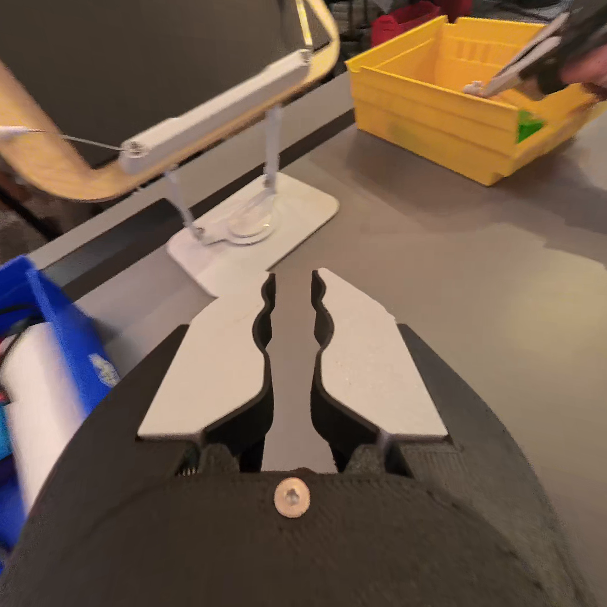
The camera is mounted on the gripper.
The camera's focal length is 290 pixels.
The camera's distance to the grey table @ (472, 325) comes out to 28.8 centimetres.
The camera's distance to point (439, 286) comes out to 31.8 centimetres.
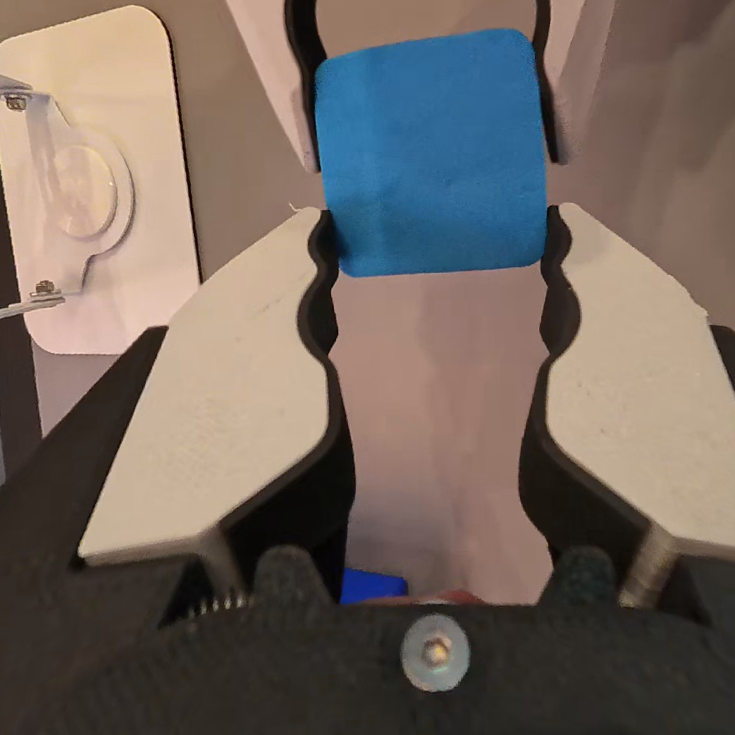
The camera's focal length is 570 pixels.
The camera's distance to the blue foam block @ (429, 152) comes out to 11.6 centimetres.
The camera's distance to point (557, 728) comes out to 4.9 centimetres.
